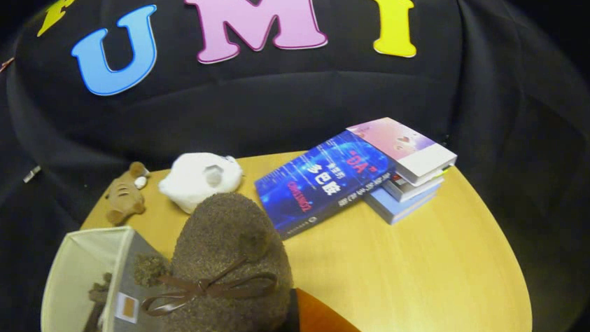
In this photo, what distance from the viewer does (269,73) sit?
605 millimetres

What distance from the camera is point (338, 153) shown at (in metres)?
0.496

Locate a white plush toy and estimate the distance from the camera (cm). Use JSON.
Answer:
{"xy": [199, 178], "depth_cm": 45.6}

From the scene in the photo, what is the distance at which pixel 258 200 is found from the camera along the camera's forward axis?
516 mm

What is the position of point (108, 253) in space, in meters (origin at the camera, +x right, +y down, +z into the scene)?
(-0.349, 0.170, 0.290)

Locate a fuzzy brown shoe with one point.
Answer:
[228, 267]

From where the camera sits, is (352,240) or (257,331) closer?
(257,331)

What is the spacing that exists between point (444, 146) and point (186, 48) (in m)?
1.040

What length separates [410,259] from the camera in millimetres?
337

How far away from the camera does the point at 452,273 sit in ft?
0.960

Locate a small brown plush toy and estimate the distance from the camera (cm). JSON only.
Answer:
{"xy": [124, 195], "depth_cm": 50.4}

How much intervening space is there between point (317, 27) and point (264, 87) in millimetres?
260

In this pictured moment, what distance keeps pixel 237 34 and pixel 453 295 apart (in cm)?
81.8

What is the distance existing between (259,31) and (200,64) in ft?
0.630

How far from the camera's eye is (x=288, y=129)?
725 millimetres

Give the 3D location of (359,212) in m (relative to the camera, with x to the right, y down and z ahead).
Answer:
(0.134, 0.107, 0.452)

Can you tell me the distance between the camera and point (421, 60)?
608 millimetres

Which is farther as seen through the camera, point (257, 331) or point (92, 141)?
point (92, 141)

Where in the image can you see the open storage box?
(74, 291)

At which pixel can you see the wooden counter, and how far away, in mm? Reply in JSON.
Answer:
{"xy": [426, 274], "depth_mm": 304}

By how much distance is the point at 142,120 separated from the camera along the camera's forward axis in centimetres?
62.0
